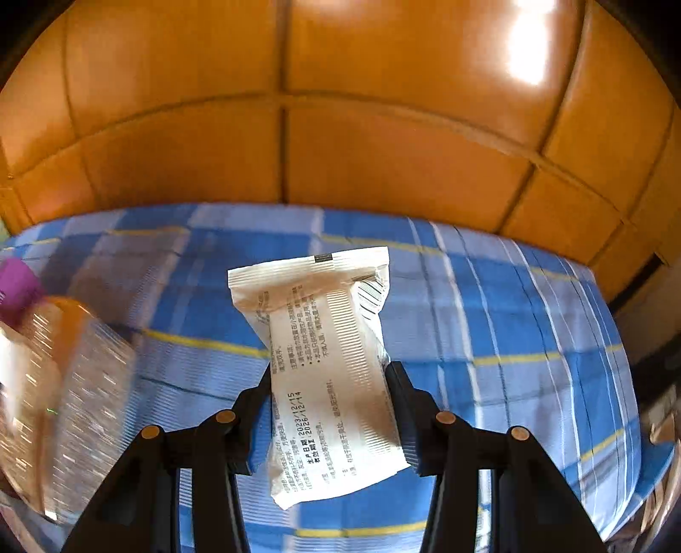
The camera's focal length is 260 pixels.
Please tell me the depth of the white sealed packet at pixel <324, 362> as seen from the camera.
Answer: 0.11 m
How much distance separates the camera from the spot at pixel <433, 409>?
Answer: 0.08 m
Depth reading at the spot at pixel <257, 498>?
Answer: 0.15 m
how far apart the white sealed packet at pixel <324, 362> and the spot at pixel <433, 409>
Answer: 0.05 m
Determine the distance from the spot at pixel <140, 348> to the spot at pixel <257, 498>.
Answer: 0.18 m
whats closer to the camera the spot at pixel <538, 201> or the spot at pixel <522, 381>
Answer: the spot at pixel <522, 381>
